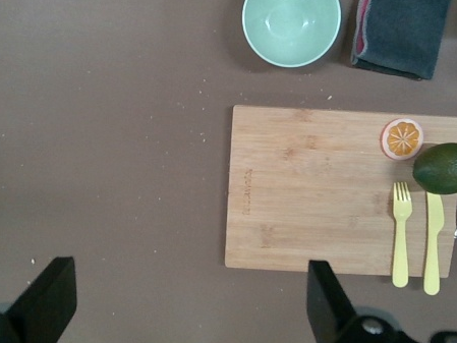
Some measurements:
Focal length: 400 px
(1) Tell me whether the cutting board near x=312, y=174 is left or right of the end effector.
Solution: Right
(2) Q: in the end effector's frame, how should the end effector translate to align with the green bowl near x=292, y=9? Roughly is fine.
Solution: Right: 4 in, up: 7 in
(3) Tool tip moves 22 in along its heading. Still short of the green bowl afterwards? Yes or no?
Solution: No
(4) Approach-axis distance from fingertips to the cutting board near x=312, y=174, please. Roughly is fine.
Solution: Around 15 in
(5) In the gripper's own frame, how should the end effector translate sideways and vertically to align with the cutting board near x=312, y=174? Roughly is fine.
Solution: Right: 6 in, down: 2 in
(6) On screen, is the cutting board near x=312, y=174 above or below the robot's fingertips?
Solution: Above
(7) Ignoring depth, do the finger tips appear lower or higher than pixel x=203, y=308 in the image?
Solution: Higher
